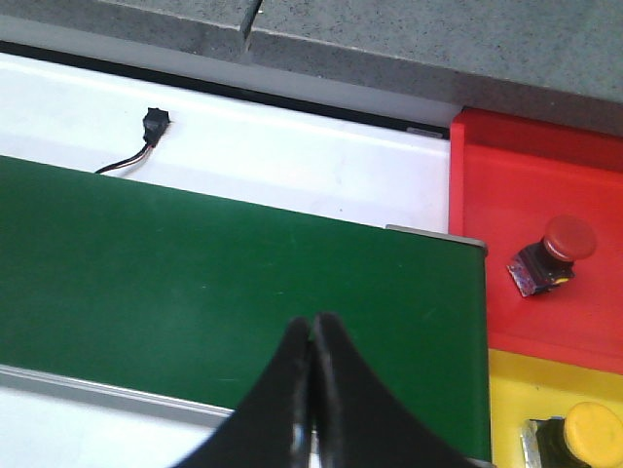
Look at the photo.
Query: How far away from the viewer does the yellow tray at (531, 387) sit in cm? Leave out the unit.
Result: 37.7
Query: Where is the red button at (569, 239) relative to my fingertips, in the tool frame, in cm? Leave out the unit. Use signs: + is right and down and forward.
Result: 19.3, 6.9, 24.1
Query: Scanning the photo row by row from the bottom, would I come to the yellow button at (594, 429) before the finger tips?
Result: yes
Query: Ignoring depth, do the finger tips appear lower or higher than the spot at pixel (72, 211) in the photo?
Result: lower
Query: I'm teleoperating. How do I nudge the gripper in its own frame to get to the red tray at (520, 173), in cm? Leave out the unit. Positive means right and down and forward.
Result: 21.4, 5.6, 39.0
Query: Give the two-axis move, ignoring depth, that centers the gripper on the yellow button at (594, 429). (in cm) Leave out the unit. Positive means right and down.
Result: 16.9, 14.8
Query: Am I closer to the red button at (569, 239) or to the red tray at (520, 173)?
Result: red button
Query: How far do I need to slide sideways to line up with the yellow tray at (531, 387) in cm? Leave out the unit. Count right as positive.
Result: 16.9
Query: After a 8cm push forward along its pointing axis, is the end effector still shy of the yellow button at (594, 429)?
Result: yes
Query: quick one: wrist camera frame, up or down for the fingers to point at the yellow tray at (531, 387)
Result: down
